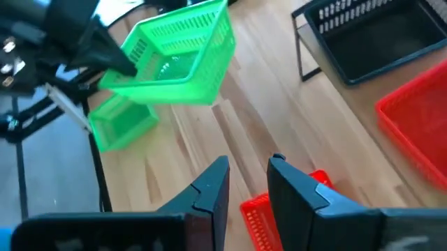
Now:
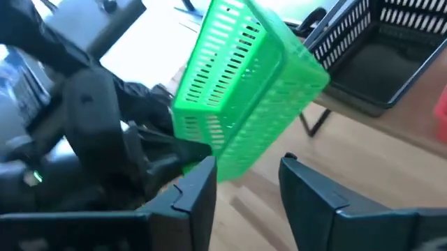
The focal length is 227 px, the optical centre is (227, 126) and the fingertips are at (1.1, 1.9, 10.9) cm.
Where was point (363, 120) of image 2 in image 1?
[337, 87]
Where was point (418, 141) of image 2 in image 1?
[363, 120]
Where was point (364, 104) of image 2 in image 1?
[338, 75]
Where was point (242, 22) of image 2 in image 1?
out of view
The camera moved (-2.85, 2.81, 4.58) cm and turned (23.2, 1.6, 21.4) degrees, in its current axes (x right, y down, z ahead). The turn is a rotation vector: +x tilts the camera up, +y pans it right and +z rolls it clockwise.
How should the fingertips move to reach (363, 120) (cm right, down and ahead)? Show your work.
Same point in image 1: (337, 87)
Lens distortion: small
With the camera's turn undone = (337, 87) rotated by (-23.2, -1.6, -21.4) degrees = (323, 142)
Shift in x = 323 − 363 = -40 px
Pixels from centre = 323 − 227 = 96 px
Depth = (focal length × move right − pixels from centre × move ahead) / shift = (227 × (-2.85) − 96 × 4.58) / (-40) = (-646.95 − 439.68) / (-40) = -1086.63 / (-40) = 27.2 cm
Right of the camera = (x − centre x) × depth / focal length = (363 − 227) × 27.2 / 227 = 16.3 cm
Down from the camera = (y − centre y) × depth / focal length = (120 − 126) × 27.2 / 227 = -0.7 cm
Offset = (right, down, depth) − fingertips = (16.3, -0.7, 27.2) − (1.1, 1.9, 10.9) = (15.2, -2.6, 16.3) cm
If I closed now, would that point be between the fingertips? no
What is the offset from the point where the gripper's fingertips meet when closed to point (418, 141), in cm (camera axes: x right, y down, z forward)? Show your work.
Same point in image 1: (363, 120)
Lens distortion: small
With the camera's turn undone = (363, 120) rotated by (-23.2, -1.6, -21.4) degrees = (364, 162)
Shift in x = 364 − 418 = -54 px
Pixels from centre = 364 − 227 = 137 px
Depth = (focal length × move right − pixels from centre × move ahead) / shift = (227 × (-2.85) − 137 × 4.58) / (-54) = (-646.95 − 627.46) / (-54) = -1274.41 / (-54) = 23.6 cm
Right of the camera ≈ 20.1 cm
Down from the camera ≈ 1.6 cm
Offset = (right, down, depth) − fingertips = (20.1, 1.6, 23.6) − (1.1, 1.9, 10.9) = (19.0, -0.3, 12.7) cm
If I closed now, would that point be between the fingertips? no
